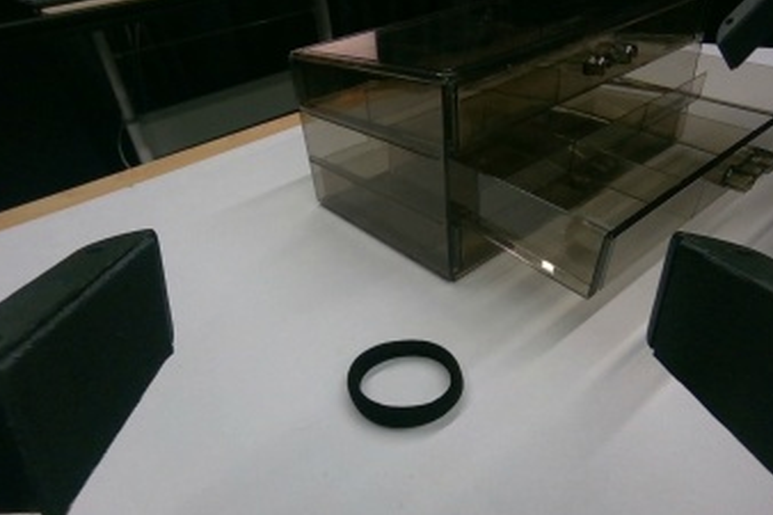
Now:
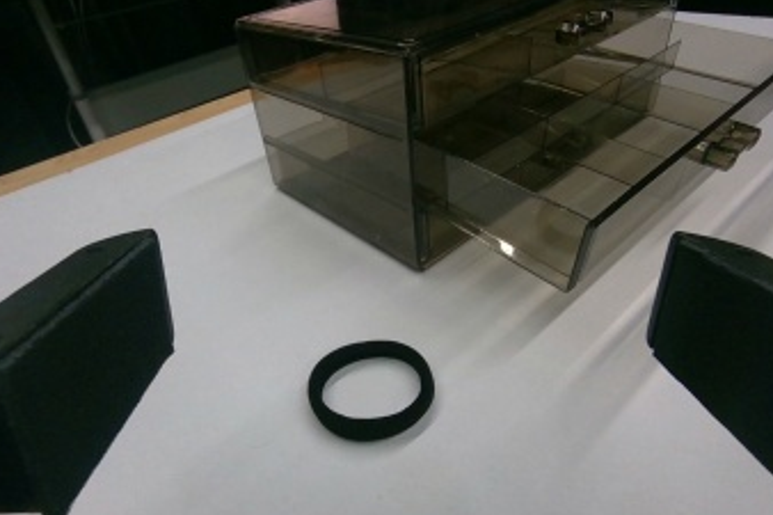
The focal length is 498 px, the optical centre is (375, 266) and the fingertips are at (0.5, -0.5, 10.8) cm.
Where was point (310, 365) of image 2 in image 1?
[349, 361]
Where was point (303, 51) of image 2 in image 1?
[349, 79]
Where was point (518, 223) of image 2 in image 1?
[548, 238]
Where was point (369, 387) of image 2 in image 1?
[404, 380]
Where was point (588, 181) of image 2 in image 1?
[616, 202]
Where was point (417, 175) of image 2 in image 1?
[451, 191]
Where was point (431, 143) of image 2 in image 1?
[464, 161]
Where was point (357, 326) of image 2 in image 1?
[392, 327]
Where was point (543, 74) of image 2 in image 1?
[571, 102]
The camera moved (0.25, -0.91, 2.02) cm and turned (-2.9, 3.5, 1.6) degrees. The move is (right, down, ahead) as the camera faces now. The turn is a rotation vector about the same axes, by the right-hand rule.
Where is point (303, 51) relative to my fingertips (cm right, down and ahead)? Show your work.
In image 1: (349, 79)
Lens distortion: small, but the shift is too small to rely on once the turn is undone
Estimated depth: about 22.8 cm
Right of the camera = (x - centre x) * depth / focal length = (303 - 375) * 22.8 / 498 = -3.3 cm
Down from the camera = (y - centre y) * depth / focal length = (51 - 266) * 22.8 / 498 = -9.8 cm
From the fingertips = (right, down, depth) - fingertips = (-3.3, -9.8, 22.8) - (0.5, -0.5, 10.8) = (-3.8, -9.3, 12.0) cm
If I closed now, would that point be between the fingertips? no
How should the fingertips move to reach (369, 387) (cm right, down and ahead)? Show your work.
In image 1: (404, 380)
Lens distortion: small
With the camera's turn undone = (404, 380) rotated by (2.9, -3.5, -1.6) degrees = (376, 353)
Disparity in y = 353 - 387 = -34 px
Pixels from centre = 353 - 266 = 87 px
Depth = (focal length * move down - pixels from centre * move ahead) / disparity = (498 * (-0.91) - 87 * 2.02) / (-34) = (-453.18 - 175.74) / (-34) = -628.92 / (-34) = 18.5 cm
Right of the camera = (x - centre x) * depth / focal length = (369 - 375) * 18.5 / 498 = -0.2 cm
Down from the camera = (y - centre y) * depth / focal length = (387 - 266) * 18.5 / 498 = 4.5 cm
From the fingertips = (right, down, depth) - fingertips = (-0.2, 4.5, 18.5) - (0.5, -0.5, 10.8) = (-0.7, 5.0, 7.7) cm
If I closed now, would that point be between the fingertips? no
